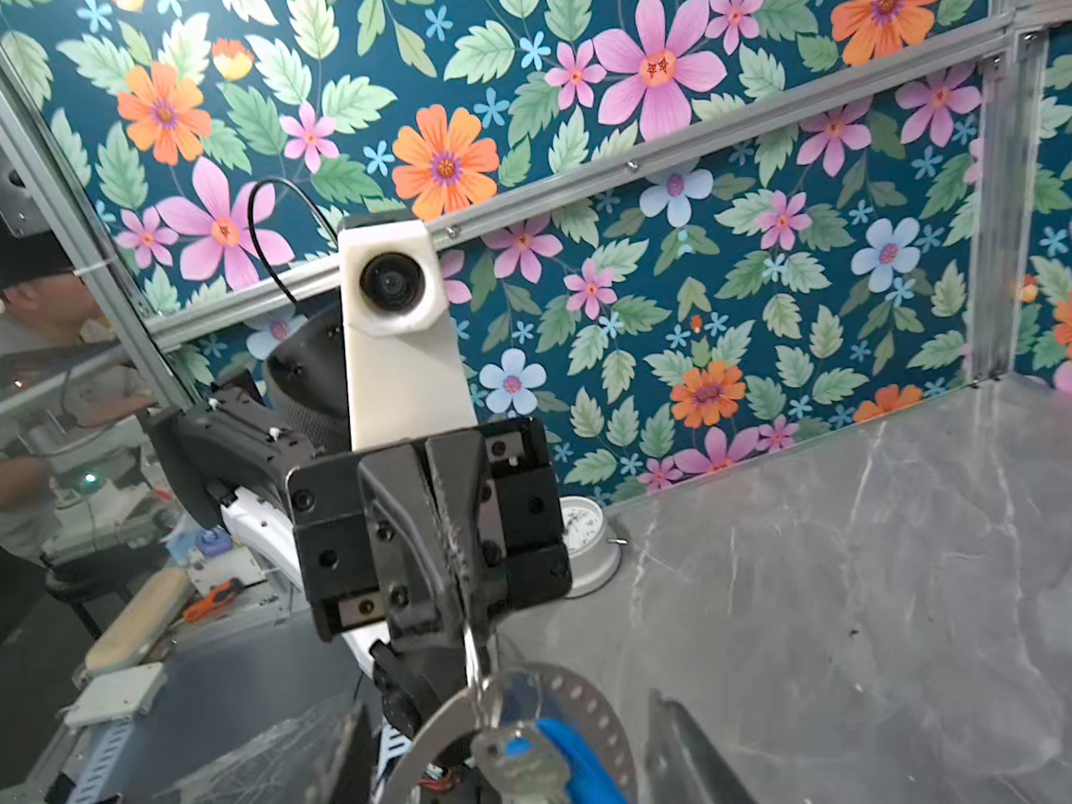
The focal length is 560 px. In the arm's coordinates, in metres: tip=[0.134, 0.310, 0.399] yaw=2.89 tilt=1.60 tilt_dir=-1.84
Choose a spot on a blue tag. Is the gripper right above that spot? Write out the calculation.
Blue tag: at (586, 784)
Going straight down, the gripper lands: below the picture
Offset right in the picture: about 0.008 m
Offset up in the picture: about 0.011 m
Picture right, in the arm's axes = (cos(yaw), sin(yaw)) = (cos(2.89), sin(2.89)) = (-0.969, 0.249)
Picture up, in the arm's axes = (-sin(yaw), cos(yaw)) = (-0.249, -0.969)
Move = offset right * picture right + offset up * picture up = 0.008 * (-0.969, 0.249) + 0.011 * (-0.249, -0.969) = (-0.010, -0.009) m
New position = tip + move = (0.134, 0.310) + (-0.010, -0.009) = (0.124, 0.301) m
Length of the move = sqrt((-0.010)^2 + (-0.009)^2) = 0.013 m
Lined up (within 0.02 m)? 0.013 < 0.02, so yes
